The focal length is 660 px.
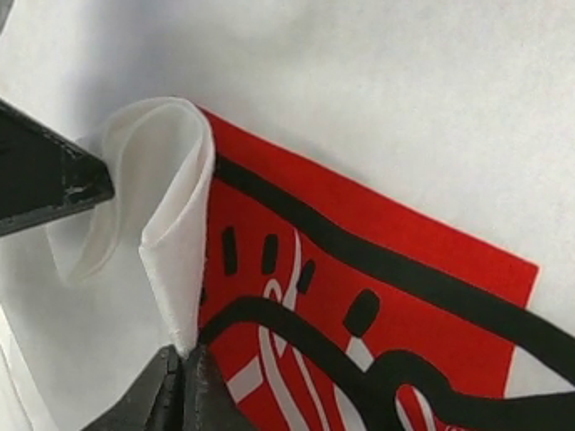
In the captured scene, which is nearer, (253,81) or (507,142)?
(507,142)

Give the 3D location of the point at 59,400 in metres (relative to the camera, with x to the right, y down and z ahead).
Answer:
(-0.095, 0.077, 0.261)

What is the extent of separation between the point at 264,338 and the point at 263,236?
29 millimetres

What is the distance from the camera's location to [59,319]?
25.1cm

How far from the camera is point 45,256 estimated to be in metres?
0.249

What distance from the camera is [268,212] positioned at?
0.607 ft

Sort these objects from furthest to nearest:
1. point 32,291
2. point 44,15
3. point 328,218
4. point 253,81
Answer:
point 44,15
point 32,291
point 253,81
point 328,218

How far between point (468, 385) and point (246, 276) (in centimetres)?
7.3

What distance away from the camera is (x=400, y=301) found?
15.1 cm

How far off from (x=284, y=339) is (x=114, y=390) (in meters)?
0.091

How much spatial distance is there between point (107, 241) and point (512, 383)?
0.464 feet

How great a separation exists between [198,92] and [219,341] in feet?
0.265

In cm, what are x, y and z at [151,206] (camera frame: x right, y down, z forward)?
(-4.4, -0.3, 20.8)

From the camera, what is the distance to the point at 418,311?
14.7 centimetres

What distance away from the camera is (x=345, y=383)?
0.518 ft

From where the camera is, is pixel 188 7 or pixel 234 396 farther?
pixel 188 7

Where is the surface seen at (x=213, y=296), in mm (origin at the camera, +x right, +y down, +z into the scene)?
(-23, 25, 198)

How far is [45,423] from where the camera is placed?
0.269 m

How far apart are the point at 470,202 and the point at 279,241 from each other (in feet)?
0.184

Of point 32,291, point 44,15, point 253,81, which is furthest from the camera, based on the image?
point 44,15

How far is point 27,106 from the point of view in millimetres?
310

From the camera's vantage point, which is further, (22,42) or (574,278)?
(22,42)

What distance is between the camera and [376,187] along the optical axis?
0.524 feet
